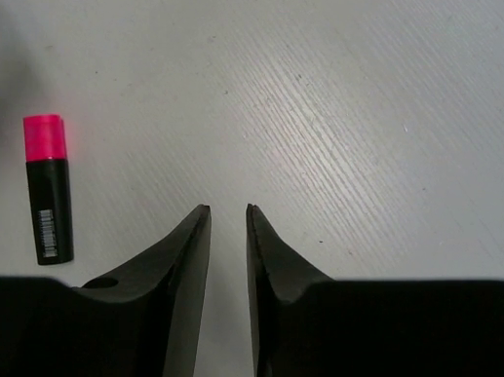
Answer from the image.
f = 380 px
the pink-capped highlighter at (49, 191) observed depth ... 0.262 metres
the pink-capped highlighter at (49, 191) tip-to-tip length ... 0.104 metres
